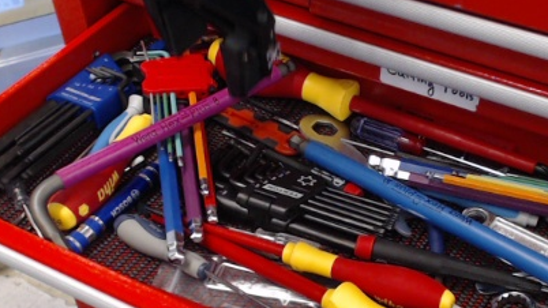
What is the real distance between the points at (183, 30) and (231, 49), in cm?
7.1
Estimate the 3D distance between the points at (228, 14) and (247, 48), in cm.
2.0
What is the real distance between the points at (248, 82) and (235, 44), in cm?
4.0
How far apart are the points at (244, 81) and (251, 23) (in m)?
0.040
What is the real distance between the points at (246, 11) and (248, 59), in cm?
2.6
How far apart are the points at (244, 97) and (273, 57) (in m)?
0.040
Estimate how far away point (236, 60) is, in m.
0.429
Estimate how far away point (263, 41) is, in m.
0.420
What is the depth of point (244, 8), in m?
0.418
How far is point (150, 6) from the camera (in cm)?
45.6
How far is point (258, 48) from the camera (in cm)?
42.9
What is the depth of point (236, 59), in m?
0.428
